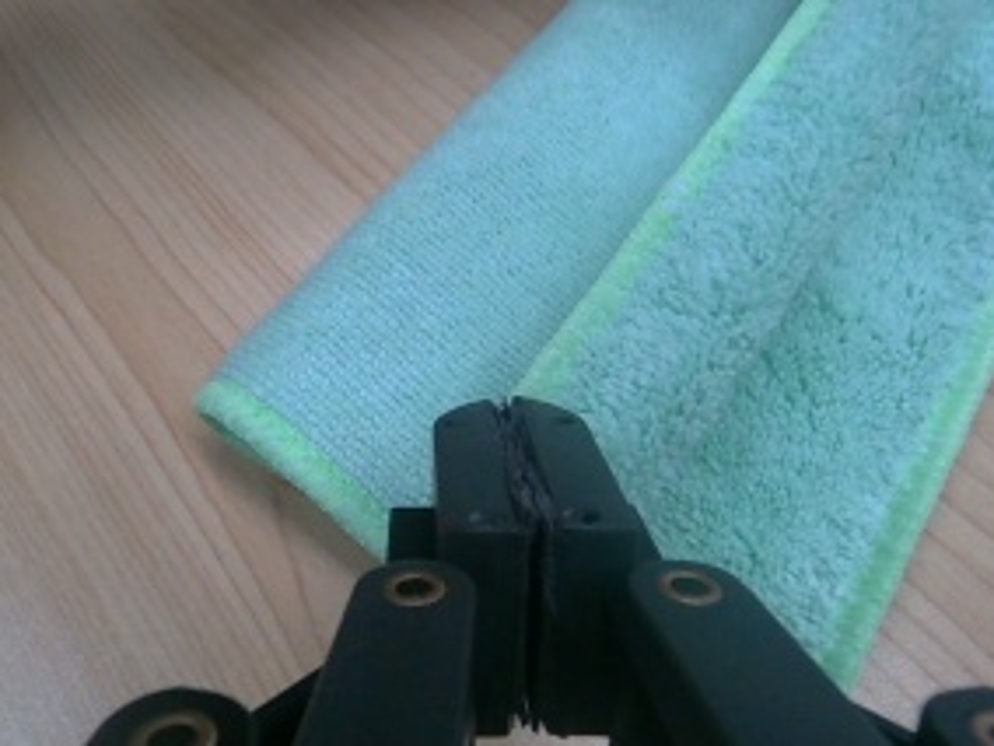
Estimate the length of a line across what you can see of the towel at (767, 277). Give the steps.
True size ≈ 12.9 cm
Edge pixels: (446, 133), (989, 377)
Size in pixels = √((989 − 446)² + (377 − 133)²) = 595 px
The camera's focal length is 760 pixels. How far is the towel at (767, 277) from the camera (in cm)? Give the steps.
Distance = focal length × true size / size in pixels = 760 × 12.9 / 595 = 16.5 cm
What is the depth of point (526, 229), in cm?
17.2
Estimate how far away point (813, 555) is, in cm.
12.7
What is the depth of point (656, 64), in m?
0.194
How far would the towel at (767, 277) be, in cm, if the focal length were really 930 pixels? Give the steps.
Distance = focal length × true size / size in pixels = 930 × 12.9 / 595 = 20.2 cm
